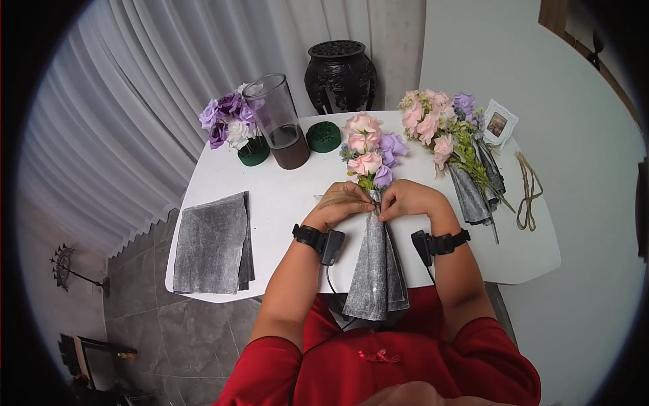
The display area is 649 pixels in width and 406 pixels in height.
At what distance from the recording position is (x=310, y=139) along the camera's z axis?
55.9cm

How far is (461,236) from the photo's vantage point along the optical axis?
1.056 ft

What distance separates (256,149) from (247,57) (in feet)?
2.524

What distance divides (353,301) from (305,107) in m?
1.109

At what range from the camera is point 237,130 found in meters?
0.445

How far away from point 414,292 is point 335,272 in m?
0.467

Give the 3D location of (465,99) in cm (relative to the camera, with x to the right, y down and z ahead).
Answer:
(44.5, -37.4, 53.2)

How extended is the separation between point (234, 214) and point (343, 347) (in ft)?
1.356

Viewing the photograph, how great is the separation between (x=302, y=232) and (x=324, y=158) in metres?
0.254

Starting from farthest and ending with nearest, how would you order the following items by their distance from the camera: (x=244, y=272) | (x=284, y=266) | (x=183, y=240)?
(x=183, y=240) > (x=244, y=272) > (x=284, y=266)

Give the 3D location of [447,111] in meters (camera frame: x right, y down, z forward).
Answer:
(0.343, -0.300, 0.515)

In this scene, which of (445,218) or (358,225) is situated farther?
(358,225)

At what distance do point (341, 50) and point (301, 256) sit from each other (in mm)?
951

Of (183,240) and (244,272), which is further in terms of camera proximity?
(183,240)

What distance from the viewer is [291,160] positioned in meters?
0.542

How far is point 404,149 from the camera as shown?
489 mm

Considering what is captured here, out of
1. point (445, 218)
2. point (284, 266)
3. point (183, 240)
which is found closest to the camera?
point (445, 218)

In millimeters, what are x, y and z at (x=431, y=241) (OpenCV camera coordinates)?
(184, 60, 363)

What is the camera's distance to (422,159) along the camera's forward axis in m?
0.519

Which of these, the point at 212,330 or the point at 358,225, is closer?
the point at 358,225

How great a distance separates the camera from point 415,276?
0.391m

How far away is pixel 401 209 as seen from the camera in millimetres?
363

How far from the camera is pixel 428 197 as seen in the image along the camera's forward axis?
33.5 centimetres
